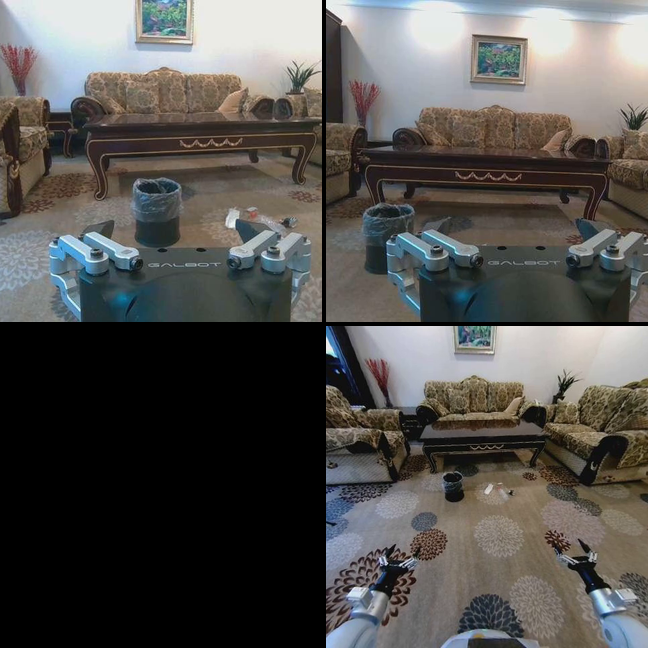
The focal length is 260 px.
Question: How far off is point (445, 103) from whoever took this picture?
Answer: ~383 cm

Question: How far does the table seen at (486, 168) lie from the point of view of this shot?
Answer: ~182 cm

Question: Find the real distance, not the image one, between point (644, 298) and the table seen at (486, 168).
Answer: ~114 cm

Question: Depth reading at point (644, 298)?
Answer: ~103 cm

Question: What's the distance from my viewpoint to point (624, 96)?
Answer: ~377 cm

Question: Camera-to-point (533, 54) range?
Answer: ~374 cm

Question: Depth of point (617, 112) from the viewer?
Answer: ~380 cm

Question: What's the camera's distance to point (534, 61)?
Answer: ~375 cm

